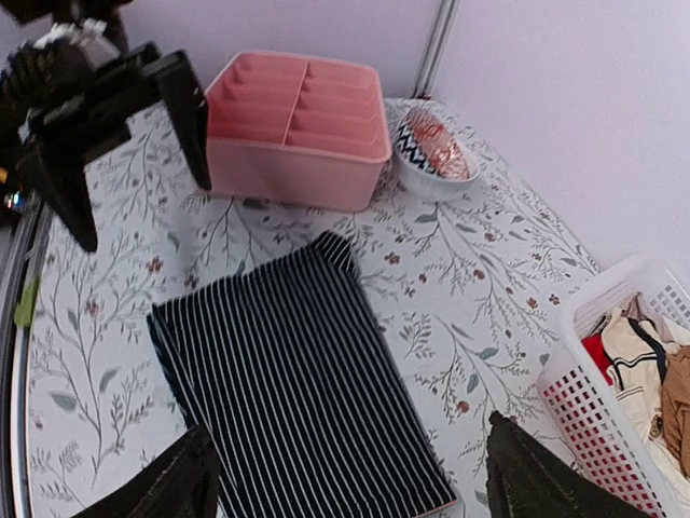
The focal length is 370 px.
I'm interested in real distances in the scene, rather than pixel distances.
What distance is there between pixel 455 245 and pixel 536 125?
296 mm

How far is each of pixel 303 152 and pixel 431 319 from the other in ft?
0.69

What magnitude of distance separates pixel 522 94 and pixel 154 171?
0.59m

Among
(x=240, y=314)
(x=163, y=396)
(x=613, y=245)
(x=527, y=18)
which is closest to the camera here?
(x=163, y=396)

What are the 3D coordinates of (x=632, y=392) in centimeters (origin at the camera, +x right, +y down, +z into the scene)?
(25.4, 12.0, 24.4)

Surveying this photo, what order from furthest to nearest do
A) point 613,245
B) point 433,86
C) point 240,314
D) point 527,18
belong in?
point 433,86
point 527,18
point 613,245
point 240,314

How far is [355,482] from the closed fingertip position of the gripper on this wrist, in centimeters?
17.6

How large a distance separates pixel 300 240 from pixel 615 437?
13.87 inches

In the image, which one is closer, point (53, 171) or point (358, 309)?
point (53, 171)

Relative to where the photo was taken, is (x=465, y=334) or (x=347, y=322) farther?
(x=465, y=334)

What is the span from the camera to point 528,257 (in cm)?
44.2

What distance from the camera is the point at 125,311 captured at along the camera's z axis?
29.4cm

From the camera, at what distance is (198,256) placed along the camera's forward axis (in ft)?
1.16

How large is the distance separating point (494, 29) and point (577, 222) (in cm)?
38.1

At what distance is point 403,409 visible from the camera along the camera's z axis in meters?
0.28

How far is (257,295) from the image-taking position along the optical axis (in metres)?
0.33

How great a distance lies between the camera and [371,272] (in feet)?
1.24

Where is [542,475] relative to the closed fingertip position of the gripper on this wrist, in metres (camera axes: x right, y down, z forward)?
(0.044, -0.002, -0.027)

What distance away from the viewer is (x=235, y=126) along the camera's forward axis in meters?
0.45

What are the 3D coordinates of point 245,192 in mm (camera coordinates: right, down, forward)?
(-117, -74, 408)

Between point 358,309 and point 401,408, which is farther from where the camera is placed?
point 358,309

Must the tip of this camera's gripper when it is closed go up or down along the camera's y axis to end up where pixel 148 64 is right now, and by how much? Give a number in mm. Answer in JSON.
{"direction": "up", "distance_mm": 170}

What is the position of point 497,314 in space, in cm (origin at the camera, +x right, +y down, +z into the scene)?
(16.1, 6.1, 36.9)

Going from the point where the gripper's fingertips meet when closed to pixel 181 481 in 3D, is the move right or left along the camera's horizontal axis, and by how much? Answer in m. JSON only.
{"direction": "left", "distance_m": 0.044}

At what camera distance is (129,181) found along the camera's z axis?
0.41 meters

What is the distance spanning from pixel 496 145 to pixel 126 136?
605mm

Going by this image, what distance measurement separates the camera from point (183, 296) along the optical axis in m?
0.32
